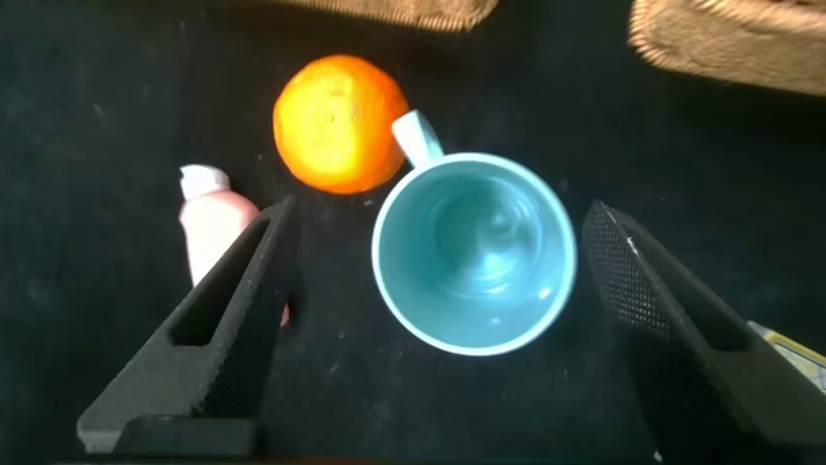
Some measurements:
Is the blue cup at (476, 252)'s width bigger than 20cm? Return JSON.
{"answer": false}
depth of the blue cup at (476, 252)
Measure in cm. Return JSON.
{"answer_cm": 24.4}
